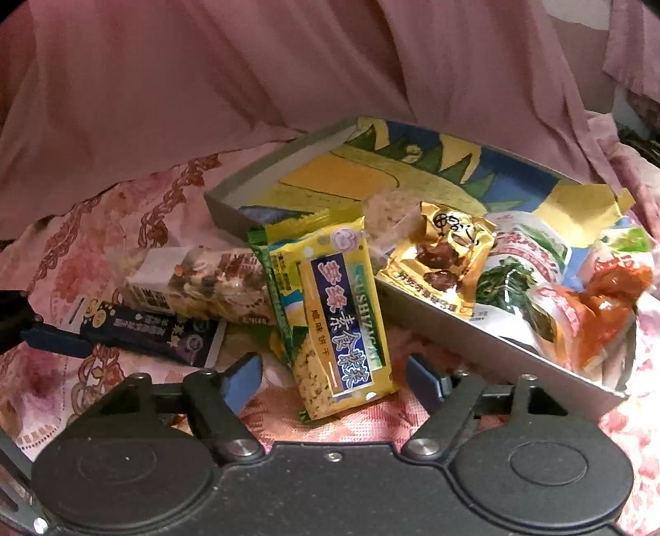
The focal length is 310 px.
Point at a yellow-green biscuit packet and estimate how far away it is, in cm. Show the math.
Pixel: (314, 259)
Edges: (278, 326), (376, 297)
Size in the image = √((376 - 278)² + (326 - 297)²) = 102 px
Actual size ≈ 5.0 cm
Depth = focal length × actual size / size in the image = 310 × 5.0 / 102 = 15.2 cm
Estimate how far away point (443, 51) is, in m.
0.362
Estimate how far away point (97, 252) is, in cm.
26.2
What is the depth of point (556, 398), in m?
0.070
